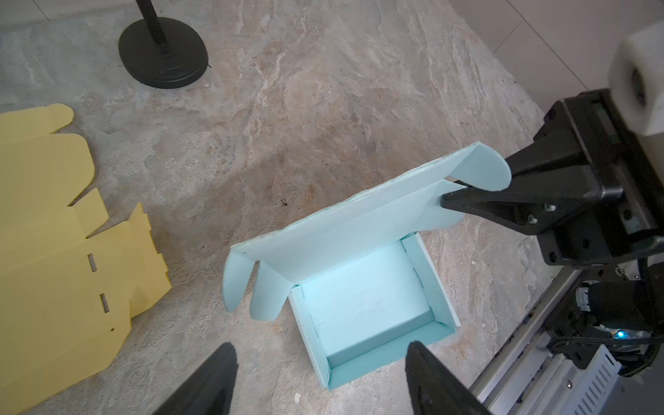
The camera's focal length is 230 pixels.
how much deeper in the frame is point (512, 54) than point (129, 35) 0.222 m
how much deeper in the frame is point (390, 79) than point (550, 129) 0.273 m
how much deeper in the frame is point (245, 52) than point (524, 371) 0.063 m
Work out how far point (245, 52) is from point (512, 54). 0.613 m
What's the depth to point (333, 168)? 0.356 m
How far would I have to move to get from point (524, 371) to point (550, 129) in a straight line? 0.324 m
